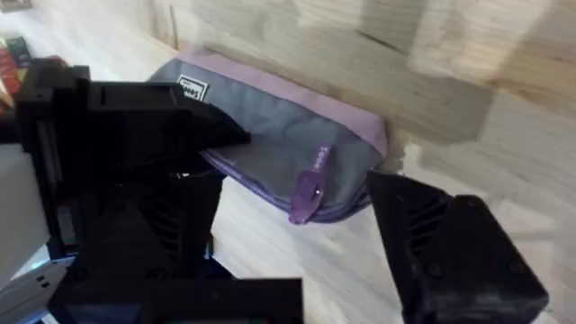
If you stretched a string from the spot at pixel [285, 207] straight to the small white label @ [192, 88], how long would it be, in millimetres?
Answer:
about 138mm
Of the two, the spot at pixel [101, 24] and the small white label @ [192, 88], which is closest to the camera?
Answer:
the small white label @ [192, 88]
Need depth of the spot at pixel [20, 54] from the camera. [millimetres]
Answer:
about 616mm
Check whether the distance from the camera to the spot at pixel [391, 310] is below 200mm.
Answer:
no
depth check: the spot at pixel [285, 207] beyond the spot at pixel [414, 169]?
Answer:
no
how far away is the spot at pixel [286, 96] from the camera in this shot
[millimetres]
Answer:
about 249mm
